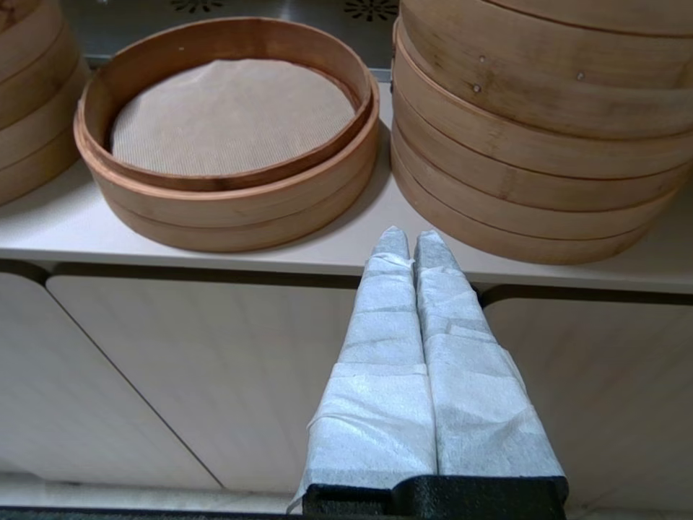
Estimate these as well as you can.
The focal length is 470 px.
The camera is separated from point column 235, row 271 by 44.3 cm.
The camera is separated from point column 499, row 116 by 31.3 cm.
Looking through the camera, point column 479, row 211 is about 37.7 cm away.
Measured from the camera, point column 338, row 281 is 43.4 cm away.
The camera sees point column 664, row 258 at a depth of 39.7 cm.
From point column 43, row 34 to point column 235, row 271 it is 26.7 cm.
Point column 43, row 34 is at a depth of 42.8 cm.
